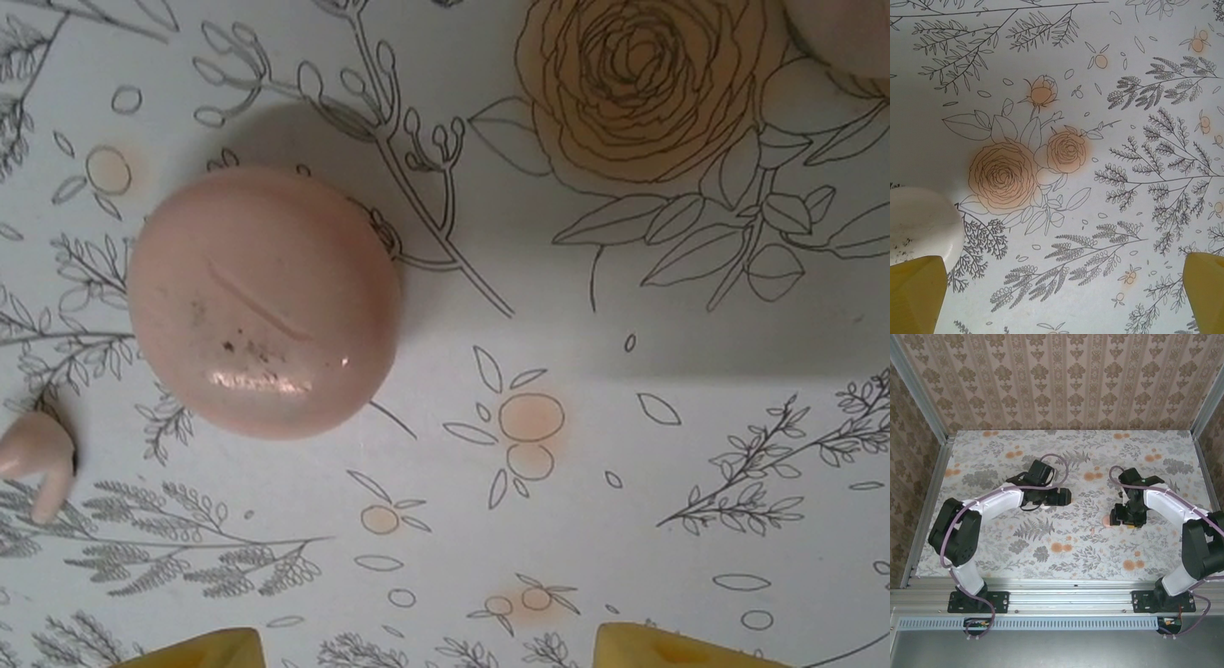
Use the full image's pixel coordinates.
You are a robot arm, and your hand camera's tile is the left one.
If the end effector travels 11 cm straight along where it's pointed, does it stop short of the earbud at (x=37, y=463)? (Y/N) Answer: N
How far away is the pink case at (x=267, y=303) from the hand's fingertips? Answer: 6.0 cm
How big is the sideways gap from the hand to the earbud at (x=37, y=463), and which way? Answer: left: 8.7 cm
